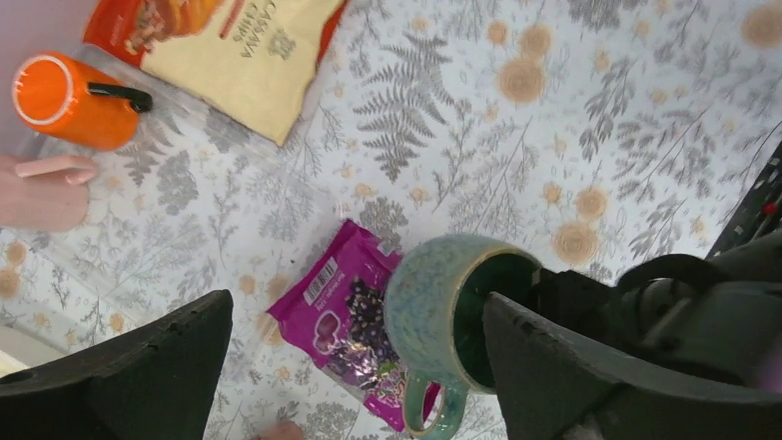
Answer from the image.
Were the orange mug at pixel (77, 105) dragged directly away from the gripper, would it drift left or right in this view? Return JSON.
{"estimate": "left"}
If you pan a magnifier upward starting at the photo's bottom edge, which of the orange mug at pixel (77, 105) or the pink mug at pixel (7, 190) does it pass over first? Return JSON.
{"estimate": "the pink mug"}
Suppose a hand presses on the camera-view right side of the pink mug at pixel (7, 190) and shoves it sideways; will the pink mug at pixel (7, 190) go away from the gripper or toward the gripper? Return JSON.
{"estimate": "away from the gripper"}
